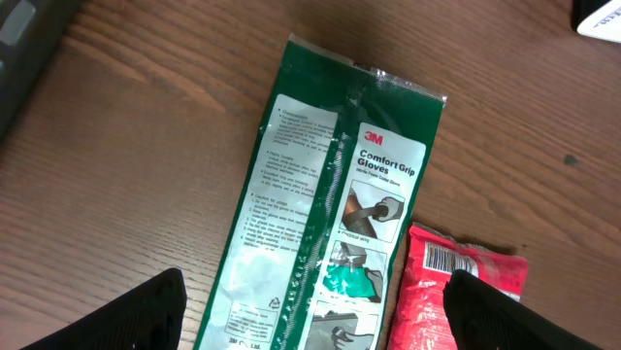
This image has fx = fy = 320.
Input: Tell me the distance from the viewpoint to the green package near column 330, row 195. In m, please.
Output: About 0.241 metres.
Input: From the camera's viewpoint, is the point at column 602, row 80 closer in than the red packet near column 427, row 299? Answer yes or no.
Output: no
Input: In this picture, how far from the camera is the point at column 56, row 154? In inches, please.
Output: Depth: 8.7 inches.
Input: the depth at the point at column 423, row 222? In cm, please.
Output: It's 27.0 centimetres away.
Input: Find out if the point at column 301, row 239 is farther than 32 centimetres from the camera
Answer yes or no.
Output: no
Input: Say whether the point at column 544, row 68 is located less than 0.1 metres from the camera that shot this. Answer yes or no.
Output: no
